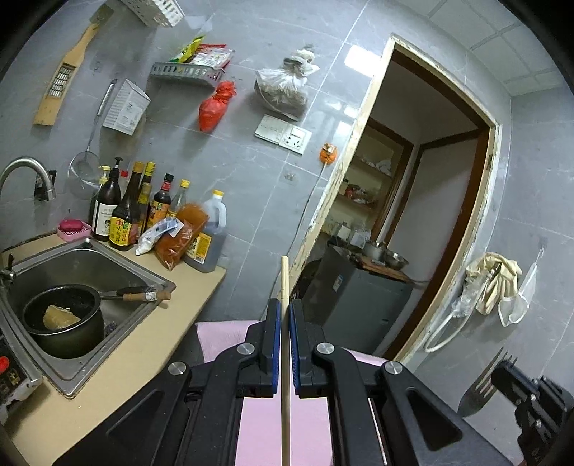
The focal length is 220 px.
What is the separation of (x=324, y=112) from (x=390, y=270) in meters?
1.03

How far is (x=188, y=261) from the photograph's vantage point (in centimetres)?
66.6

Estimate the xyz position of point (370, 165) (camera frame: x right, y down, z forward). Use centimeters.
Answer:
(83.3, -80.9, 189.0)

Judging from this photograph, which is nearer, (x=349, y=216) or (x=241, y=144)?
(x=241, y=144)

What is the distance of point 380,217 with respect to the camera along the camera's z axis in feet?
6.39

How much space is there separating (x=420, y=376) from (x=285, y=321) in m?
1.20

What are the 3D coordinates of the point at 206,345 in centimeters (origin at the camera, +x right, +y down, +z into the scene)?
(-17.5, 21.6, 44.4)

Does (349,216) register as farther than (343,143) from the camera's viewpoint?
Yes

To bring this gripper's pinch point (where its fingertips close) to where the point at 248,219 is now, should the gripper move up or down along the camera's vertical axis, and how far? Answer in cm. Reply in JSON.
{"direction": "up", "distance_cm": 13.6}

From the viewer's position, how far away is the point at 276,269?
30.74 inches

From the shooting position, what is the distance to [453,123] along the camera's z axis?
116.7 cm

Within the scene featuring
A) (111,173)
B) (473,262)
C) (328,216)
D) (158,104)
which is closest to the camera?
(111,173)

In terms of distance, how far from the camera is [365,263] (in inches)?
49.04

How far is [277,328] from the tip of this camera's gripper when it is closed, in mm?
33

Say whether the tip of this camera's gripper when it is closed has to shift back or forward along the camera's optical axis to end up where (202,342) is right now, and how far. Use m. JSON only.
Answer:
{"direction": "forward", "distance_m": 0.319}

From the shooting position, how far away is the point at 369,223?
6.849 ft

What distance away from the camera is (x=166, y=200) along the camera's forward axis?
2.165 ft

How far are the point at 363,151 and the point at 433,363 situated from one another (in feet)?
6.30

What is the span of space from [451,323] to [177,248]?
47.18 inches

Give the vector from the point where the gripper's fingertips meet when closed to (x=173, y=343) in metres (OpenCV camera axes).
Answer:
(-0.212, 0.145, 0.226)

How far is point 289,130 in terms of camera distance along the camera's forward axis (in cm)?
65.1

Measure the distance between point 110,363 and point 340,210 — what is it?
212.3 cm

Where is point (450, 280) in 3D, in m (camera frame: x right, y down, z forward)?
(0.781, 0.145, 0.811)

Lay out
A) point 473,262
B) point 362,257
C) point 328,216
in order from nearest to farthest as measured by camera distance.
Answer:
point 473,262
point 362,257
point 328,216

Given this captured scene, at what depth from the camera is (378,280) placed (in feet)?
3.92

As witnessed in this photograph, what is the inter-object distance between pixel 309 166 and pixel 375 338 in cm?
120.0

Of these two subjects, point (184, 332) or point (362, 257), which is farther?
point (362, 257)
